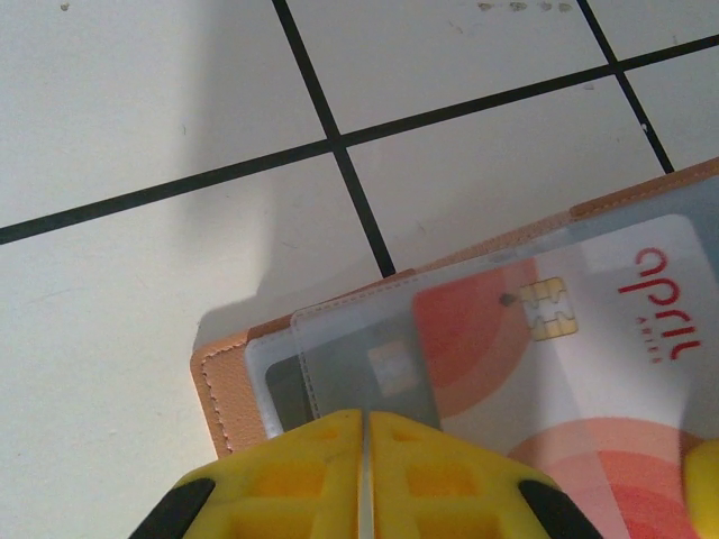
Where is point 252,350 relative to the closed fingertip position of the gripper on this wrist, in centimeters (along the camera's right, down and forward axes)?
(-2.5, -1.6, 0.7)

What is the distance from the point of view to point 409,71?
0.428ft

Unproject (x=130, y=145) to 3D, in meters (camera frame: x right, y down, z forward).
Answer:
(-0.057, -0.032, 0.111)

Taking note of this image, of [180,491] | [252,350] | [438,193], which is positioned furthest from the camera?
[438,193]

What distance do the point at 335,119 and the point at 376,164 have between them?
0.017 metres

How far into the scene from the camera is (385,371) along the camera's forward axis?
4.20 inches

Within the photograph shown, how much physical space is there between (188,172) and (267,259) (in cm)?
3.0

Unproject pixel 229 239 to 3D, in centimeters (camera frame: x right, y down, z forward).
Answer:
(-3.2, -0.8, 11.1)

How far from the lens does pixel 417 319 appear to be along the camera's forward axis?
10.9cm

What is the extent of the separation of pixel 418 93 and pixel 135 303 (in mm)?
95

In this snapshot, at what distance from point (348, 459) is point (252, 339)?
4.2 centimetres

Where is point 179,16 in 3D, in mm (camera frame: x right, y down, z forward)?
(-49, -71, 121)

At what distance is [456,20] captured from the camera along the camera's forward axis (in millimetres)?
138

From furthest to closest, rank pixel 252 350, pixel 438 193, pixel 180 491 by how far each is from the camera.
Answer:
pixel 438 193, pixel 252 350, pixel 180 491

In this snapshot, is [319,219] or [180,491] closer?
[180,491]

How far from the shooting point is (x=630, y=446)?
0.363ft

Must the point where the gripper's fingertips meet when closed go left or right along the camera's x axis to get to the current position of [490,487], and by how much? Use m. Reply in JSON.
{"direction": "right", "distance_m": 0.018}

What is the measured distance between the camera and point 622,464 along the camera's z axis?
0.360 feet

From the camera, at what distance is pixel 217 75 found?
0.392ft

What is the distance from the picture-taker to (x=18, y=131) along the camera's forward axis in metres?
0.107

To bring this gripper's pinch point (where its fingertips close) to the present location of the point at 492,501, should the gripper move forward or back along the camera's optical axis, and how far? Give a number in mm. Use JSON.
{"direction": "back", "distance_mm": 34}

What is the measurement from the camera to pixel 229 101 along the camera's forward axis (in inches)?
4.67

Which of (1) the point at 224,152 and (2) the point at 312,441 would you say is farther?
(1) the point at 224,152

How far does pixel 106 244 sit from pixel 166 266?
0.049ft

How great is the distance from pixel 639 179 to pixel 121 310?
0.152 metres

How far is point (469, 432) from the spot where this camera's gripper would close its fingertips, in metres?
0.029

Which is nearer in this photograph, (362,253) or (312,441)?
(312,441)
